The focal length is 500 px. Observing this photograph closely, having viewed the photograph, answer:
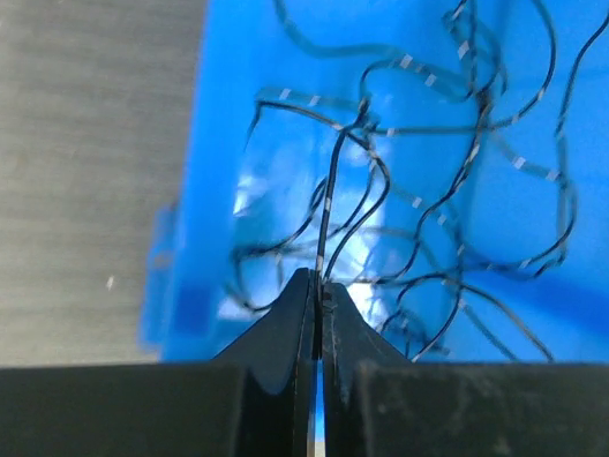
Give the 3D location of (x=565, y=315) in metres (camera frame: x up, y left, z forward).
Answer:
(-0.033, -0.100, 0.184)

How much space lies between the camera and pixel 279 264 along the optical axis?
217mm

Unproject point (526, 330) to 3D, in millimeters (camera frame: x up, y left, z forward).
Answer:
(-42, -92, 201)

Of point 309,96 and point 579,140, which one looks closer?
point 579,140

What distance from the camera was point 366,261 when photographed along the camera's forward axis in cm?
22.7

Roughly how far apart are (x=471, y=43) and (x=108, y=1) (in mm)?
152

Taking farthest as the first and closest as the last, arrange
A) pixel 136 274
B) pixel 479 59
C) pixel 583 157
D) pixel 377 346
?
pixel 479 59, pixel 136 274, pixel 583 157, pixel 377 346

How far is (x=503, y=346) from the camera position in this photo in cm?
21.1

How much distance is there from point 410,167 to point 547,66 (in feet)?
0.229

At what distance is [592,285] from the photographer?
175mm

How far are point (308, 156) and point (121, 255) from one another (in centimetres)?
8.6

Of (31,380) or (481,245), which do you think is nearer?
(31,380)

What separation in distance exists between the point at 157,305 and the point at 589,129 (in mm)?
182

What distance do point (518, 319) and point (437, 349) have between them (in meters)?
0.050

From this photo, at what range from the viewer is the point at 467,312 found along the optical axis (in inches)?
9.23

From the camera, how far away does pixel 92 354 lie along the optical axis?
204 mm

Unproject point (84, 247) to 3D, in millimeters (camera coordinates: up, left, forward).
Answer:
(-7, 85, 197)

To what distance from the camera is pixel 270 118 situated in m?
0.206

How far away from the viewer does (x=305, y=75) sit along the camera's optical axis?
20.6cm

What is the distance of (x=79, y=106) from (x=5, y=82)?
25 mm

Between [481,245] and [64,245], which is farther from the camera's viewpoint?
[481,245]

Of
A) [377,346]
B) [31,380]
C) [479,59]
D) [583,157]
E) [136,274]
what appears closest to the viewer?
[31,380]

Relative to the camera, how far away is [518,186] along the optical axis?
21.2 centimetres
